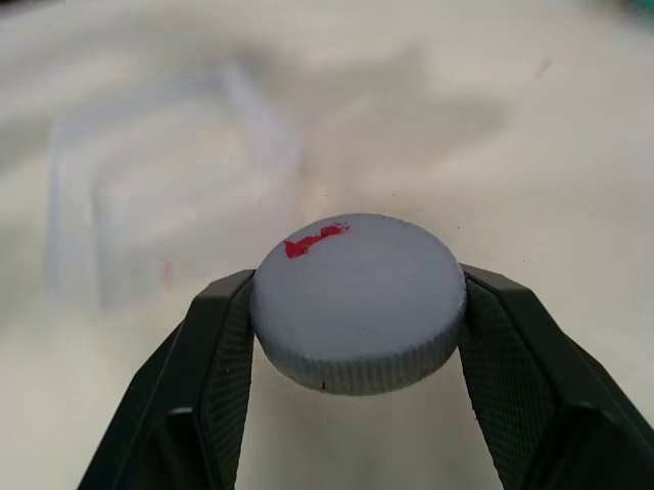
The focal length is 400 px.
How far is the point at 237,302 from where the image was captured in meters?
0.079

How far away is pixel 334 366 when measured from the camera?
0.072 metres

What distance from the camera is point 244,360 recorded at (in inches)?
3.19

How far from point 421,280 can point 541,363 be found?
1.10 inches

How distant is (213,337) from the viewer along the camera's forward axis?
67 millimetres

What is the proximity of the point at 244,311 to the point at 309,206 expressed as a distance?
0.387ft

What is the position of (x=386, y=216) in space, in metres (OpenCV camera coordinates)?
(0.016, -0.007, 0.102)

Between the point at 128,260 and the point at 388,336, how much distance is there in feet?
0.508

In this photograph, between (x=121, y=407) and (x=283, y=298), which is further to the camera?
(x=283, y=298)

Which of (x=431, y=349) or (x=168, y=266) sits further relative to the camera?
(x=168, y=266)

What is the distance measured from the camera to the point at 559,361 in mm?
61

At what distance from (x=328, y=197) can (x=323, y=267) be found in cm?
11.4

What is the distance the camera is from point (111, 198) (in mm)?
225

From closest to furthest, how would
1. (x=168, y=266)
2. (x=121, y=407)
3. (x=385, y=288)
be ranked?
(x=121, y=407) < (x=385, y=288) < (x=168, y=266)

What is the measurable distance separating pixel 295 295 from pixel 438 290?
0.096 ft

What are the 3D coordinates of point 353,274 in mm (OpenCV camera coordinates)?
(7, 7, 87)

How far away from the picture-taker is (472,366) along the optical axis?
82 millimetres

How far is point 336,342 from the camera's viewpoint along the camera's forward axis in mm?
75

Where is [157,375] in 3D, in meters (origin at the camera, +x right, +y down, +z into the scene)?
(-0.026, 0.021, 0.065)

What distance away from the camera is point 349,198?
0.198 metres

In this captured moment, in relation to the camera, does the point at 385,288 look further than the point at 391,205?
No

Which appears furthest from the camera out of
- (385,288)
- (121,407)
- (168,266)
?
(168,266)
